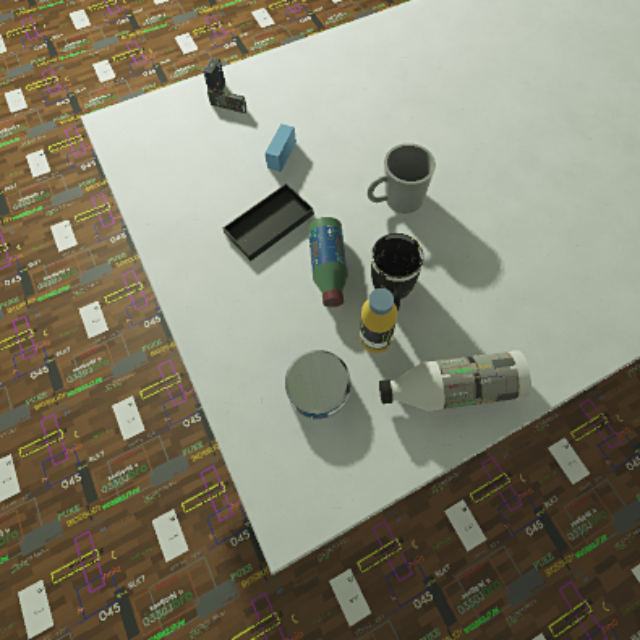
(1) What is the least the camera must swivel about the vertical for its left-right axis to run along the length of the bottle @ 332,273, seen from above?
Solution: approximately 85 degrees
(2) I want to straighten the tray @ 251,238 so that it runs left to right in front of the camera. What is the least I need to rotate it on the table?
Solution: approximately 41 degrees
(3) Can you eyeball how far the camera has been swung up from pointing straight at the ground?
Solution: approximately 23 degrees
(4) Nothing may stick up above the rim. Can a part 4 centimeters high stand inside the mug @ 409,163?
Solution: yep
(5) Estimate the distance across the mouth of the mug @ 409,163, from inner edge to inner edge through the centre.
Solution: approximately 7 centimeters
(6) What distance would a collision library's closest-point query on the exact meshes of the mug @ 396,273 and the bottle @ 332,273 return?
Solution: approximately 3 centimeters
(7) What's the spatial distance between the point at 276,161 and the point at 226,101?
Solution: approximately 17 centimeters
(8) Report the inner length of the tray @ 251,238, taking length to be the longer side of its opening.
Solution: approximately 12 centimeters
